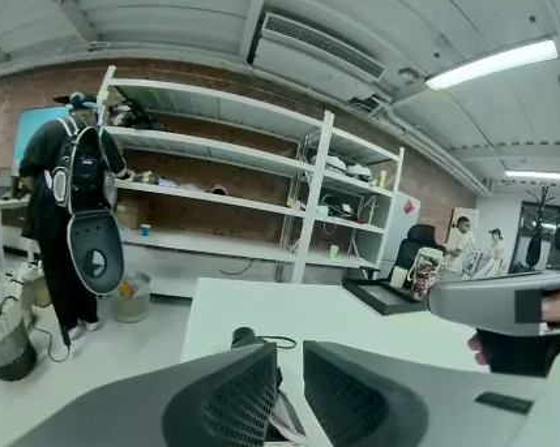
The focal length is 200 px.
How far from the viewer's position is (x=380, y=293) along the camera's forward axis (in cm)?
64.7

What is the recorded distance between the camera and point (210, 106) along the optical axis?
1670 millimetres

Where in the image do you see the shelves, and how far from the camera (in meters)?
(260, 177), 2.237 meters

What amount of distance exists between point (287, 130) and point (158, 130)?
4.129 ft

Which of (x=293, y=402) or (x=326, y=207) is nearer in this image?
(x=293, y=402)

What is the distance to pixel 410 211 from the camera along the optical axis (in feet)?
7.167

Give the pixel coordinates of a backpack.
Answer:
[77,203]

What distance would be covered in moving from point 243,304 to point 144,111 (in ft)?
6.249

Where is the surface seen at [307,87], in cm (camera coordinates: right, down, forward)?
(30.7, -161.0, 211.3)

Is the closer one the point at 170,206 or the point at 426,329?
the point at 426,329

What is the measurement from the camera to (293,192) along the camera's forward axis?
228.9cm

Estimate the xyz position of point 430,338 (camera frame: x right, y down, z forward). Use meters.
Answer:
(0.374, 0.277, 0.364)

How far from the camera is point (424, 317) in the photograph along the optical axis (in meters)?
0.481

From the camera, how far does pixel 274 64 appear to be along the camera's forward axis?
1.839 metres

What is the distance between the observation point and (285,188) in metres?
2.334

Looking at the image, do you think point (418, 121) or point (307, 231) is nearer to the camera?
point (307, 231)

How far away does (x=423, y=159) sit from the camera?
294.3cm

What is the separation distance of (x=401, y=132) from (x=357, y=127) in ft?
2.086

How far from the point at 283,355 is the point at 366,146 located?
206.5 centimetres
